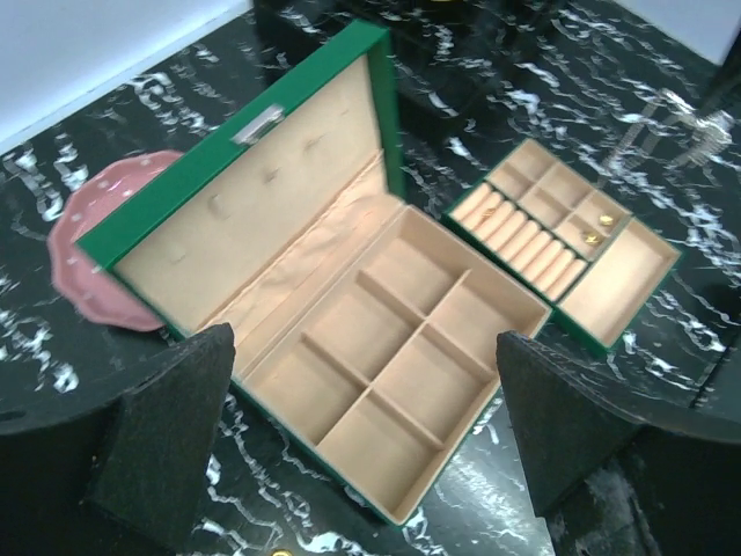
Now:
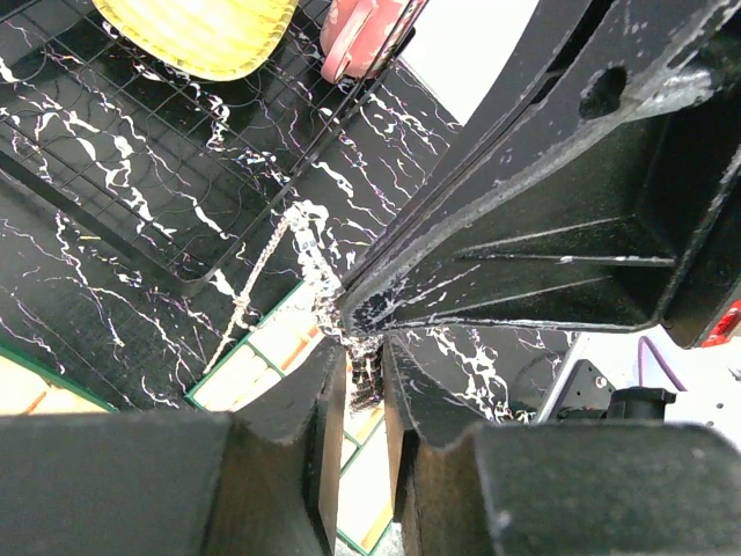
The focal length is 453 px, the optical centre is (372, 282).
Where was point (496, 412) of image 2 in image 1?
[725, 261]
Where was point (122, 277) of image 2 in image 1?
hidden
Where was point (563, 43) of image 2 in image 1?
out of view
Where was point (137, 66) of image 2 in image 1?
[383, 13]
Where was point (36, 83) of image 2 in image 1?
[324, 31]
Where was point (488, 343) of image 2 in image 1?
[707, 201]
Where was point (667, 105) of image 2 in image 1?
out of view
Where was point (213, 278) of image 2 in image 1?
[451, 145]
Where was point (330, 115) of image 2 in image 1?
[529, 29]
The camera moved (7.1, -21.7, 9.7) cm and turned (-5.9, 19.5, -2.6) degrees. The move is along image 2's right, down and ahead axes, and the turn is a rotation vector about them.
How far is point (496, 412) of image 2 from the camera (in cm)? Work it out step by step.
Same point in image 1: (725, 261)
Lens distortion: small
Without the rotation = (725, 261) rotated by (5.9, -19.5, 2.6) degrees = (526, 231)
Disparity in y = 231 - 412 = -181 px
Pixels from centre = 231 - 282 = -51 px
Depth = (focal length · move down - pixels from centre · move ahead) / disparity = (453 · (-21.7) - (-51) · 9.7) / (-181) = (-9830.1 - (-494.7)) / (-181) = -9335.4 / (-181) = 51.6 cm
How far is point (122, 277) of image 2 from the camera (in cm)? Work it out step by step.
Same point in image 1: hidden, so can't triangulate
Estimated depth ≈ 39.7 cm
